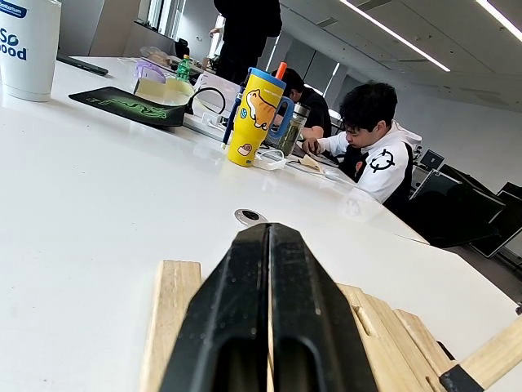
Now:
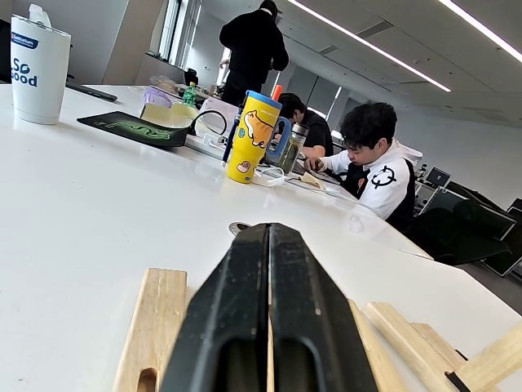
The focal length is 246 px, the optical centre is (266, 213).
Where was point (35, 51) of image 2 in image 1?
[23, 21]
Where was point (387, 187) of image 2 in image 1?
[385, 171]
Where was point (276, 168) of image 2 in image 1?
[276, 150]
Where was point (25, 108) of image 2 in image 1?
[14, 83]
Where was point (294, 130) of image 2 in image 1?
[296, 110]
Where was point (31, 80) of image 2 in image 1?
[20, 53]
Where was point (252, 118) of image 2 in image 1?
[255, 97]
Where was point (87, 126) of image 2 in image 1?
[80, 104]
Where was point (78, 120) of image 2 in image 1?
[70, 96]
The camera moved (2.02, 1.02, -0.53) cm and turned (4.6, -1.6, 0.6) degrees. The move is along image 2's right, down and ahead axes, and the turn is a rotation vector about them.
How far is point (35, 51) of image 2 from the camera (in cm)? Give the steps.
In image 1: (23, 21)
Lens distortion: too large to triangulate
Depth: about 41.3 cm
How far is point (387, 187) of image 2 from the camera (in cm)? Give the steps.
In image 1: (385, 171)
Lens distortion: small
Without the rotation = (385, 171) rotated by (-4.6, 1.6, -0.6) degrees = (392, 189)
Disparity in x = 392 - 387 = 5 px, too small to triangulate
Depth: about 99.2 cm
